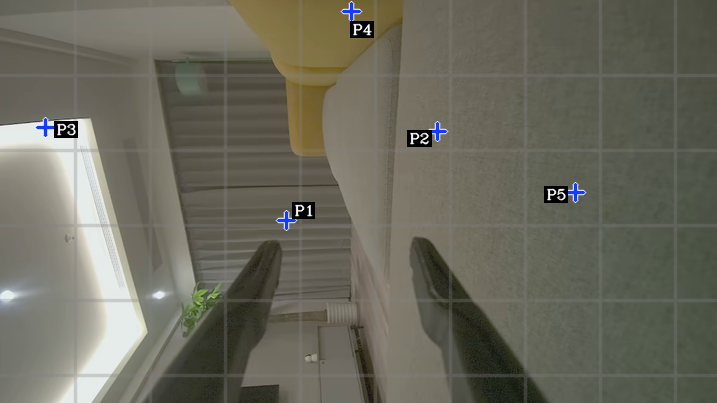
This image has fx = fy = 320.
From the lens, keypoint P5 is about 139mm away.
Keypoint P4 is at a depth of 608mm.
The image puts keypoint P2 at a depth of 269mm.
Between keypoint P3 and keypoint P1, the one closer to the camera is keypoint P3.
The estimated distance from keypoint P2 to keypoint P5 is 144mm.
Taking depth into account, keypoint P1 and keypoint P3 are 2468mm apart.
